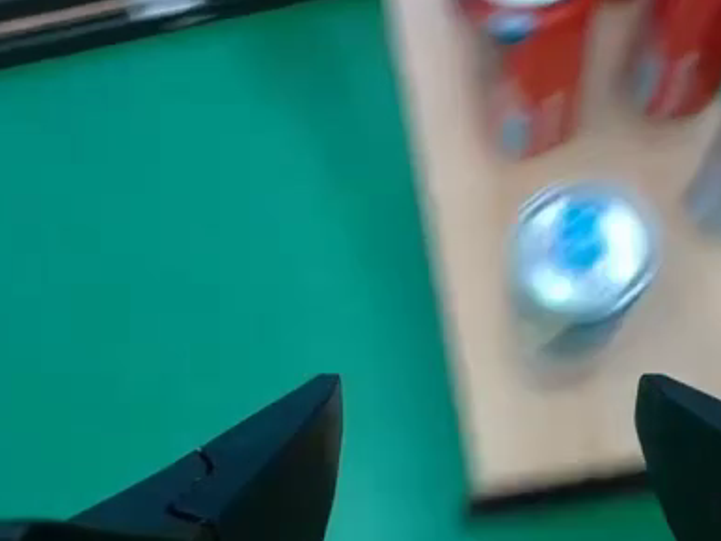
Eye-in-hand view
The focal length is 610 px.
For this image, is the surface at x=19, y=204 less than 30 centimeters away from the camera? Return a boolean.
False
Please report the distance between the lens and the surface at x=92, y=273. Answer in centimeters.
46.9 centimeters, roughly.
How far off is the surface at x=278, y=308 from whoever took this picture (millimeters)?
Around 428 millimeters.
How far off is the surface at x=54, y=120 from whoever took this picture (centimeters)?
The depth is 52.9 centimeters.
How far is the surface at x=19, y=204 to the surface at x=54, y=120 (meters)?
Straight line: 0.077 meters.
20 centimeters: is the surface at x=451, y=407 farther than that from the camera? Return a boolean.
True
